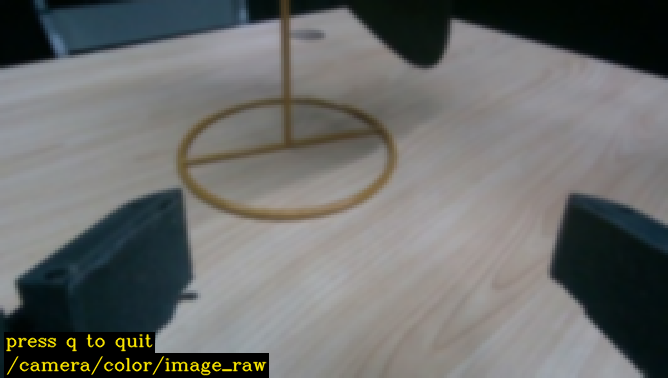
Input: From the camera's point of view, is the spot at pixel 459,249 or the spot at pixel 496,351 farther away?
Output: The spot at pixel 459,249
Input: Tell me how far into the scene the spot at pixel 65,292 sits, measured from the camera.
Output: 5.1 centimetres
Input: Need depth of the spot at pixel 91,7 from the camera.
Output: 134.3 centimetres
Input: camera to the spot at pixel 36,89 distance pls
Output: 34.3 centimetres
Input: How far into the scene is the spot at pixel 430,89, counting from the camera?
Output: 37.7 centimetres
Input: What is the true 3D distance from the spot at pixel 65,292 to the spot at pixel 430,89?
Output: 37.1 centimetres
